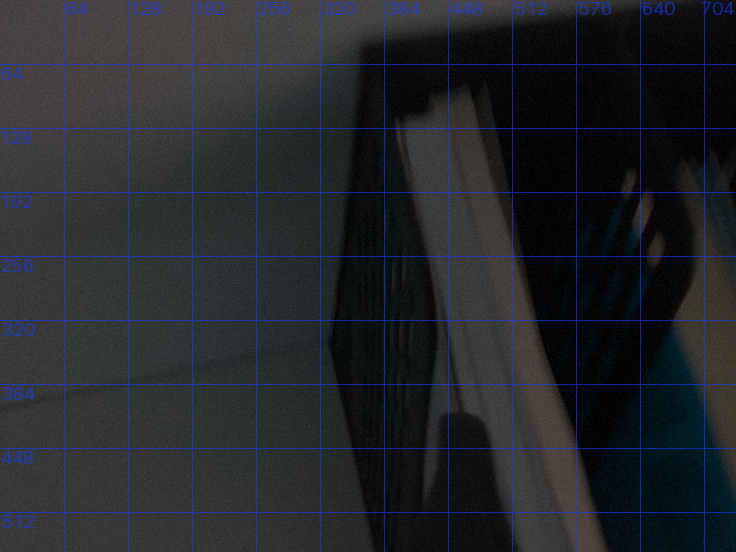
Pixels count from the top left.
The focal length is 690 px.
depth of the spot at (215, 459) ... 45.9 centimeters
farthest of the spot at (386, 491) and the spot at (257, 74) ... the spot at (386, 491)
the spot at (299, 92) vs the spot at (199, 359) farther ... the spot at (199, 359)
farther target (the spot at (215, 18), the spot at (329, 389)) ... the spot at (329, 389)
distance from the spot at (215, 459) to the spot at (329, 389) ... 9.0 centimeters
